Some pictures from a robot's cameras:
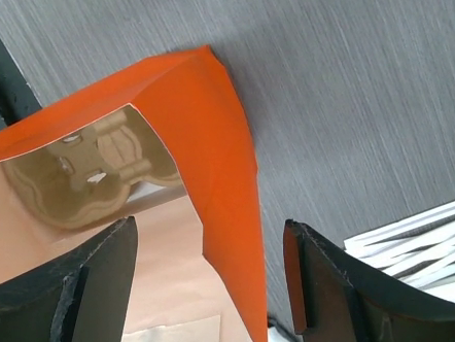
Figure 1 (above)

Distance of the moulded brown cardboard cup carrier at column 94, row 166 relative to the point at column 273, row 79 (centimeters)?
18.5 cm
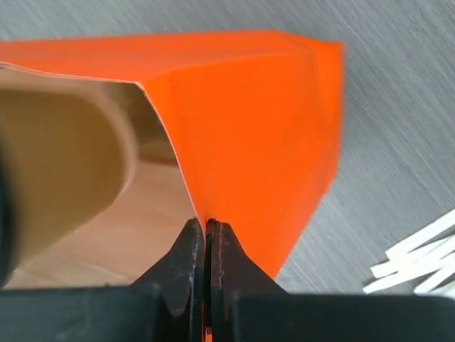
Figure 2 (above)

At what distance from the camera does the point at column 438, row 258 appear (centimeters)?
41.2 cm
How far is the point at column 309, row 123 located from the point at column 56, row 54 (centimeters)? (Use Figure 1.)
24.5 cm
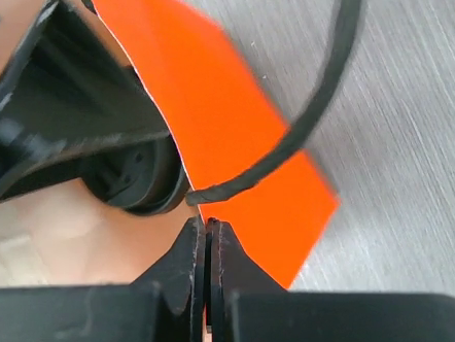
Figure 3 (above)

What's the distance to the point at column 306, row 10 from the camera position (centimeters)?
38.8 cm
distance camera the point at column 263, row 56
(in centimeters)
40.0 cm
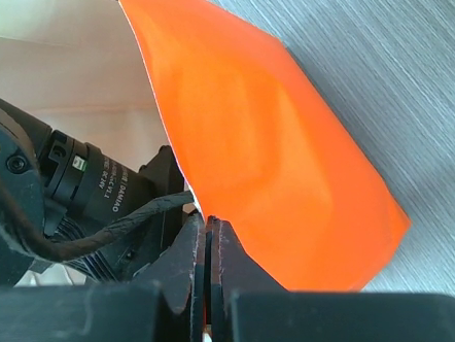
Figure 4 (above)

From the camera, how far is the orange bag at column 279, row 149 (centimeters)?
20.0 cm
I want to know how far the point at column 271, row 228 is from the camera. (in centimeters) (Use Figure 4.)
17.8 cm
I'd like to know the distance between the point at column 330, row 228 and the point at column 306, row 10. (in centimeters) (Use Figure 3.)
21.1 cm
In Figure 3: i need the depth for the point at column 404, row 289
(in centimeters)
38.9 cm
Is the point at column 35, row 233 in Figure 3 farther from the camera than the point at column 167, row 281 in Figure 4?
yes
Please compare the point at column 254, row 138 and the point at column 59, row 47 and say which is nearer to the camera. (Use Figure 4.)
the point at column 254, row 138
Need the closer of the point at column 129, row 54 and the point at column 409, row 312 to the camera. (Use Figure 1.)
the point at column 409, row 312
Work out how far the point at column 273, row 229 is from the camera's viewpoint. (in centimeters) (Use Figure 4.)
17.9 cm
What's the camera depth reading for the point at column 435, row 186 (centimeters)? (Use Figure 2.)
40.7 cm
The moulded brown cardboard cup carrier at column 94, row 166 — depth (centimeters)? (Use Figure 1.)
37.5 cm
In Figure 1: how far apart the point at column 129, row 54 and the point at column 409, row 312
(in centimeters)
35.1 cm
